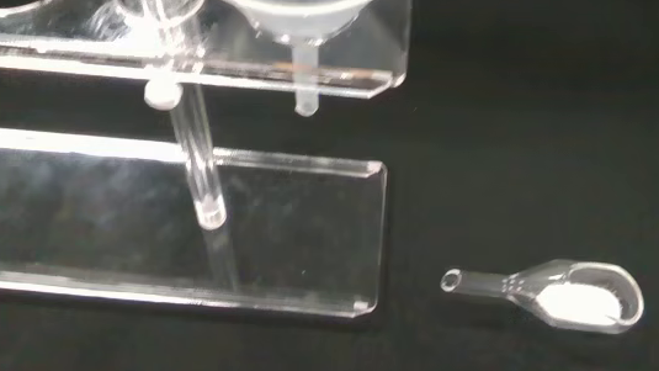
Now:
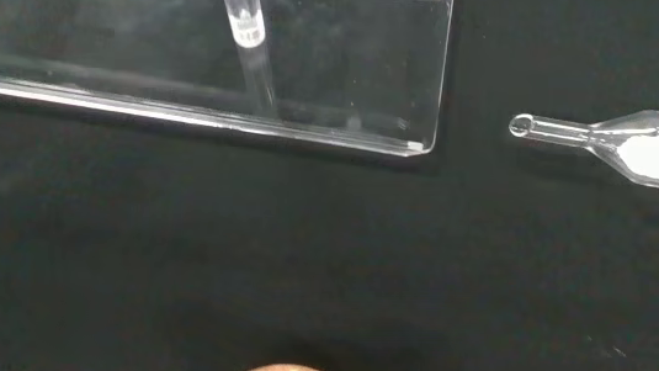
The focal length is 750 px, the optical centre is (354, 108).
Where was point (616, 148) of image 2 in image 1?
[535, 296]
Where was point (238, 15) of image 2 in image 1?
[202, 200]
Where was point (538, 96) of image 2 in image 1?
[465, 255]
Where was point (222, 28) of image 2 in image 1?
[189, 214]
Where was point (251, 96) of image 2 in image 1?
[215, 273]
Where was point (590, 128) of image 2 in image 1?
[509, 279]
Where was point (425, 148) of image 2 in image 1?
[369, 307]
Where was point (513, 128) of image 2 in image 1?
[444, 284]
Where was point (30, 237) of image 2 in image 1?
out of view
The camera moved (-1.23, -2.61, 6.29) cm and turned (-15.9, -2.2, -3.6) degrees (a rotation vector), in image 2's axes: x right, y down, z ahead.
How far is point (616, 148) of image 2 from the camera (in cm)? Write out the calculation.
Match in image 1: (535, 296)
Lens distortion: small
Corrected for the turn = (535, 296) rotated by (15.9, 2.2, 3.6) degrees = (554, 96)
Shift in x = 554 - 616 = -62 px
Pixels from centre = 554 - 354 = 200 px
Depth = (focal length * move right - pixels from centre * move ahead) / shift = (750 * (-1.23) - 200 * 6.29) / (-62) = (-922.5 - 1258) / (-62) = -2180.5 / (-62) = 35.2 cm
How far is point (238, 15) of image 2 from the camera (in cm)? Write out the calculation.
Match in image 1: (202, 200)
Lens distortion: small
Corrected for the turn = (202, 200) rotated by (15.9, 2.2, 3.6) degrees = (232, -18)
Shift in y = -18 - 15 = -33 px
Pixels from centre = -18 - 108 = -126 px
Depth = (focal length * move down - pixels from centre * move ahead) / shift = (750 * (-2.61) - (-126) * 6.29) / (-33) = (-1957.5 - (-792.54)) / (-33) = -1164.96 / (-33) = 35.3 cm
